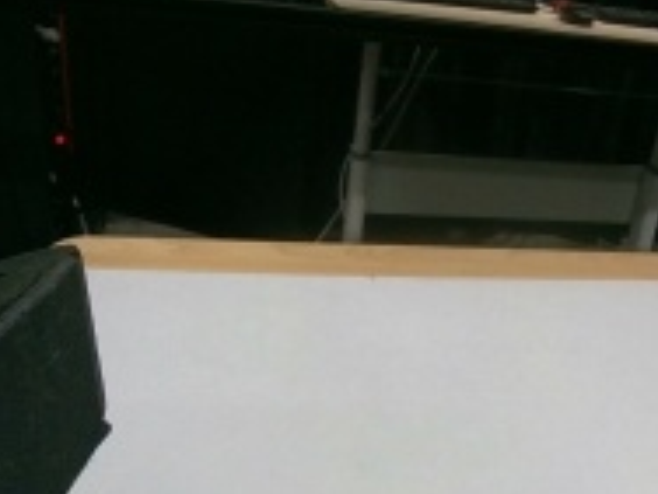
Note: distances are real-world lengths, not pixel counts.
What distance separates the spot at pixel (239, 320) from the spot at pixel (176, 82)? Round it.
1.7 m

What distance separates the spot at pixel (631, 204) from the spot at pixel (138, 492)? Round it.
1.9 m

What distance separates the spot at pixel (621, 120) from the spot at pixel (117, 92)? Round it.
1.4 m

